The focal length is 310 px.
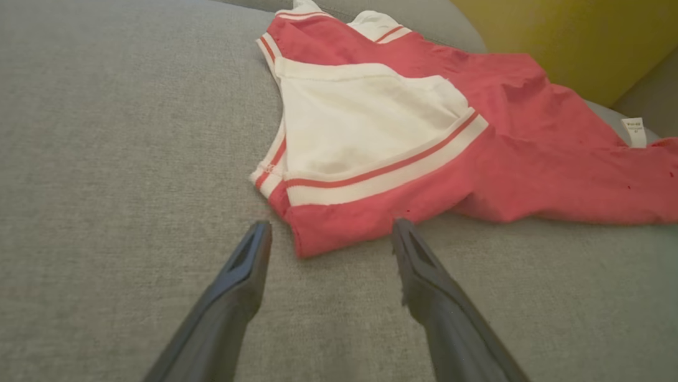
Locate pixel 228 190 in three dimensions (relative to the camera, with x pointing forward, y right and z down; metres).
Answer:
(0.148, -0.054, 0.000)

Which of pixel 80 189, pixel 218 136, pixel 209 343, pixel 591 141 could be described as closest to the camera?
pixel 209 343

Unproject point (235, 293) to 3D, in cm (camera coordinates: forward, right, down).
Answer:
(7.4, -2.6, 2.6)

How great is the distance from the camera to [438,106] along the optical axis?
0.21 metres

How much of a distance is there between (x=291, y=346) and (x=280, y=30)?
0.23m

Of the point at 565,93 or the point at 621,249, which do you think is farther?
the point at 565,93

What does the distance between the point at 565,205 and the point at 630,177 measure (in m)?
0.13

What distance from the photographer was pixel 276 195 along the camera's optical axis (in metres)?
0.15

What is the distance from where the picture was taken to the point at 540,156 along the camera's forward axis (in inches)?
9.51

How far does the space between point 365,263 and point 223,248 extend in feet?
0.22

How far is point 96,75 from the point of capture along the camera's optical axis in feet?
0.56

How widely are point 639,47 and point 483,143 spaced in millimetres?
678

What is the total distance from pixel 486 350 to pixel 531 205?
0.17 m

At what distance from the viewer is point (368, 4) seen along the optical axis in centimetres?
52.5

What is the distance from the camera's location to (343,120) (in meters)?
0.19

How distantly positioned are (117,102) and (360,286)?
16.2 cm

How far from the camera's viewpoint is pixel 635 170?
287 mm

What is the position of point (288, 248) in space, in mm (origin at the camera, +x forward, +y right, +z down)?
(139, -23, 27)

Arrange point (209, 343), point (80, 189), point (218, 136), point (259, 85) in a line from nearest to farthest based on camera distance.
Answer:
point (209, 343) < point (80, 189) < point (218, 136) < point (259, 85)

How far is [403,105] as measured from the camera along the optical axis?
0.705 feet

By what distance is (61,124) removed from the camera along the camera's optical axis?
0.468 feet

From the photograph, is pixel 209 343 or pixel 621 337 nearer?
pixel 209 343

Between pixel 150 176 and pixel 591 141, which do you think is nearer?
pixel 150 176
